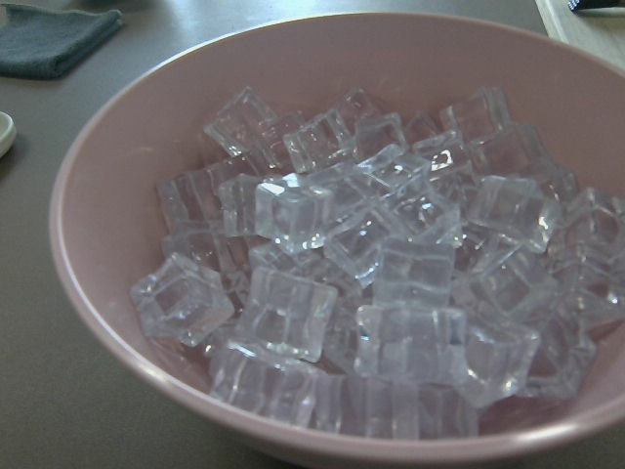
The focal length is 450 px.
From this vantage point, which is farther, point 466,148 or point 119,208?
point 466,148

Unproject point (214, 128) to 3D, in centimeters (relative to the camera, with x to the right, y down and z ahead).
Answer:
(-5.1, -5.6, 23.4)

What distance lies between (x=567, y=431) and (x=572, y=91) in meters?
0.171

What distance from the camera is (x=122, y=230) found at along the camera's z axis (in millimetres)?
186

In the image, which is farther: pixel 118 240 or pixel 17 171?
pixel 17 171

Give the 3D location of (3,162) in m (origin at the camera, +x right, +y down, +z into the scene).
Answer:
(-0.243, -0.059, 0.355)

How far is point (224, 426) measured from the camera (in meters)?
0.097

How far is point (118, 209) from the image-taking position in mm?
186

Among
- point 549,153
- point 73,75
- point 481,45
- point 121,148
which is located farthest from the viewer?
point 73,75

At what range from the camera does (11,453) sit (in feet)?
0.639

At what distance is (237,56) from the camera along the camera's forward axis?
238 millimetres

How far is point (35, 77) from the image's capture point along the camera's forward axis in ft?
1.494

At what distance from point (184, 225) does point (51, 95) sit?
1.044 feet

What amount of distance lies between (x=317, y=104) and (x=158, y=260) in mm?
125

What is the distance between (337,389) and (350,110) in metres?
0.163

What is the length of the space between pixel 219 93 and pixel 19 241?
16.8cm

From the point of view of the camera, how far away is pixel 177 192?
0.704 ft

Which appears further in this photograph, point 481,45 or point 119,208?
point 481,45

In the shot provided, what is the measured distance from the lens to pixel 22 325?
0.244 meters

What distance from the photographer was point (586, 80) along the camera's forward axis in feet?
0.666

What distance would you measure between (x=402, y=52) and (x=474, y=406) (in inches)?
7.42

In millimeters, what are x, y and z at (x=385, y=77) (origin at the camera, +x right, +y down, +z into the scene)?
(40, -89, 253)

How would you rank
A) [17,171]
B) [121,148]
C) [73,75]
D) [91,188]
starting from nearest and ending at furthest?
[91,188]
[121,148]
[17,171]
[73,75]
